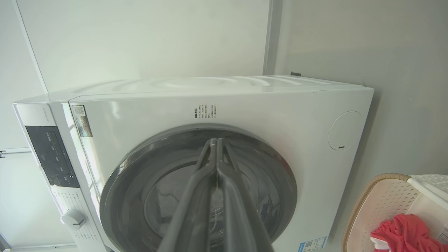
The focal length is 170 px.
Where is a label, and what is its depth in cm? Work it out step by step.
Pixel: (205, 109)
Edge pixels: (194, 111), (216, 111)
Size in the image = 216 − 194 = 22 px
Physical size ≈ 5.1 cm
Distance from the camera = focal length × physical size / size in the image = 170 × 5.1 / 22 = 39.4 cm
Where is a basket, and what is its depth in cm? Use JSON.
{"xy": [397, 193], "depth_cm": 33.4}
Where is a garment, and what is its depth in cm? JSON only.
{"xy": [400, 235], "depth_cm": 33.4}
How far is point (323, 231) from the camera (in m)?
0.612
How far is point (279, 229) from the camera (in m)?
0.510
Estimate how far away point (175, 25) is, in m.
0.833
